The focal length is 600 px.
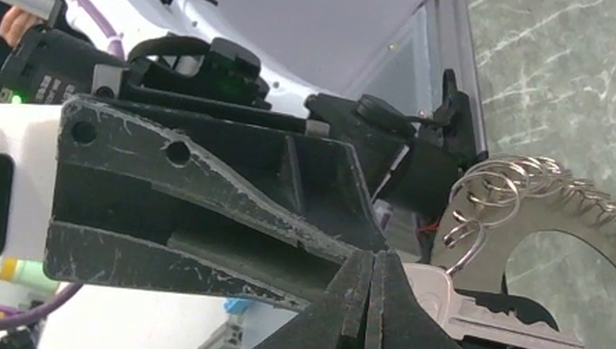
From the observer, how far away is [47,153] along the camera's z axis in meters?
0.22

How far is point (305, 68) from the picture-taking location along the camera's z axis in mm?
825

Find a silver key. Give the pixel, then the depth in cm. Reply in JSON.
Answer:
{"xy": [500, 326], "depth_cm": 16.7}

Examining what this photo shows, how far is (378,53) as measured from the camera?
78.9 cm

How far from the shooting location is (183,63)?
0.38m

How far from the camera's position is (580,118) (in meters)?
0.42

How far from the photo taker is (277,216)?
189 millimetres

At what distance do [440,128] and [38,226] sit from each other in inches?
15.82

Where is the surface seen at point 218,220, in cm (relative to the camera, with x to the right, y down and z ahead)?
(-3.1, 1.6, 21.8)

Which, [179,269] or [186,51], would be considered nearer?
[179,269]

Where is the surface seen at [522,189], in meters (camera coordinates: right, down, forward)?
(0.073, 0.005, 0.198)

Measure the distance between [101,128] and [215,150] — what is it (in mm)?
37

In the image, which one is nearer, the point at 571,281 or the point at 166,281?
the point at 166,281

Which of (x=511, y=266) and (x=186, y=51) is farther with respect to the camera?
(x=511, y=266)

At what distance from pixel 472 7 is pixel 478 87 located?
0.12 metres

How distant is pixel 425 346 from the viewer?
0.08m

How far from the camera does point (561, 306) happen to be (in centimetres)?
37.6

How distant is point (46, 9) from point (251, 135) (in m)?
0.63
